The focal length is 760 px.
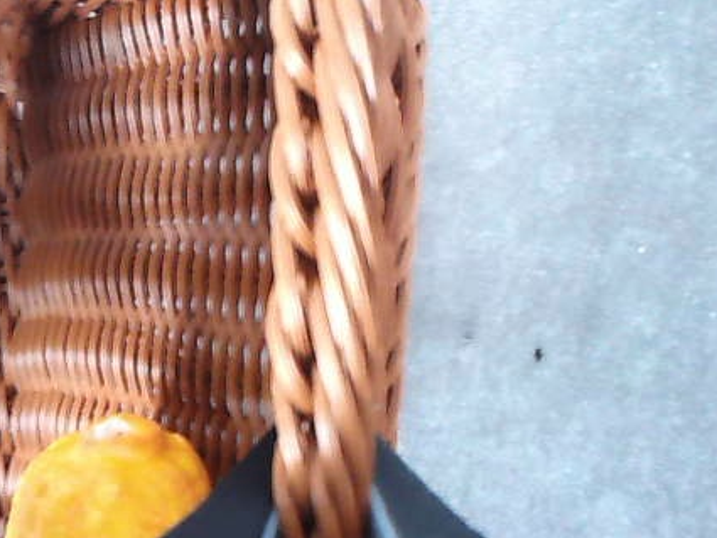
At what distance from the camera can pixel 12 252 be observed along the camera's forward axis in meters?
0.239

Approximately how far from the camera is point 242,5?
0.671 feet

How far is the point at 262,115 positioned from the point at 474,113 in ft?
0.342

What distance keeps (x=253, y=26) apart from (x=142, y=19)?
0.134 feet

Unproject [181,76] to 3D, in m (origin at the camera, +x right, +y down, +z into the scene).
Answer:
(-0.050, -0.054, 0.214)

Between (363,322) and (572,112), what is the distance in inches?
7.24

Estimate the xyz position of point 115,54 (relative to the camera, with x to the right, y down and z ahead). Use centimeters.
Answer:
(-7.2, -6.4, 22.7)

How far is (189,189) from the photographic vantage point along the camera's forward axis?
207 mm

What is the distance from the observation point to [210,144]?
206 mm

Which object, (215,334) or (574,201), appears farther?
(574,201)

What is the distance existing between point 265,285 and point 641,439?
124mm

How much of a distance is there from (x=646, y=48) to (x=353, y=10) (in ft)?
0.595

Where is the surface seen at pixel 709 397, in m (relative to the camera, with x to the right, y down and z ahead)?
(0.101, 0.037, 0.223)

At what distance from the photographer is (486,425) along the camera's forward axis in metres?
0.250

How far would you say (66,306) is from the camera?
0.225 metres

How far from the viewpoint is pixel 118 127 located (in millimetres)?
225

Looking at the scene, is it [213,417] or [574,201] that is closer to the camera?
[213,417]

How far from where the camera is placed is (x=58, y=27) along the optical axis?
0.239 metres

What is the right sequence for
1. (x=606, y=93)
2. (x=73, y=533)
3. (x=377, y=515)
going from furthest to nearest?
(x=606, y=93), (x=73, y=533), (x=377, y=515)

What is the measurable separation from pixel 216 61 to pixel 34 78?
75 millimetres

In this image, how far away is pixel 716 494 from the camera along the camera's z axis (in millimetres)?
217

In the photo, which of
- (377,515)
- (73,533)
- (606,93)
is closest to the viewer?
(377,515)

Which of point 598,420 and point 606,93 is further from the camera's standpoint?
point 606,93
